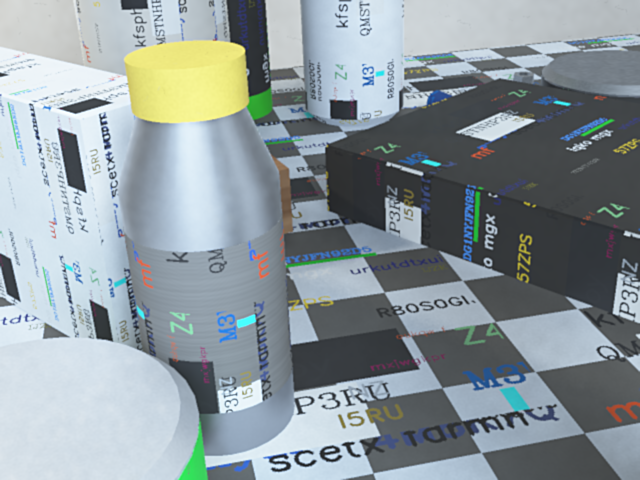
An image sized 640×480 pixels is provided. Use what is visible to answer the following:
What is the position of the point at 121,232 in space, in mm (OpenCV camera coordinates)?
(-62, -2, 262)

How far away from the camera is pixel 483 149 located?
0.36 meters

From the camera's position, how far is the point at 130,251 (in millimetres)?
219

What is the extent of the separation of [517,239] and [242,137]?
0.14 m

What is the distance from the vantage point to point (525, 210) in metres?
0.31

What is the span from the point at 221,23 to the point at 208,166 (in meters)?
0.23

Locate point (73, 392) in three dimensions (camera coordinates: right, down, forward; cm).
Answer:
(-6.2, 3.8, 20.8)

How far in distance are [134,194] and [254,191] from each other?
0.03 meters

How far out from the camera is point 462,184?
0.33 m

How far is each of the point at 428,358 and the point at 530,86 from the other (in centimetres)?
22.0

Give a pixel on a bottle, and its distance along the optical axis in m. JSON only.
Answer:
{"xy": [208, 240], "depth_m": 0.207}

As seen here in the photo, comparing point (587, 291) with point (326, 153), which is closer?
point (587, 291)

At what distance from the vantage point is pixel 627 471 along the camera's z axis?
0.23 m

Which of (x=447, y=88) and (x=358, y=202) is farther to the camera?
(x=447, y=88)

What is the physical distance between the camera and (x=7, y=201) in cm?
29.1

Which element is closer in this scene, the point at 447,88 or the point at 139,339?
the point at 139,339

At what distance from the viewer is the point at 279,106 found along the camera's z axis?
0.54 m

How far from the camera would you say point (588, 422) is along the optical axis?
0.24 m
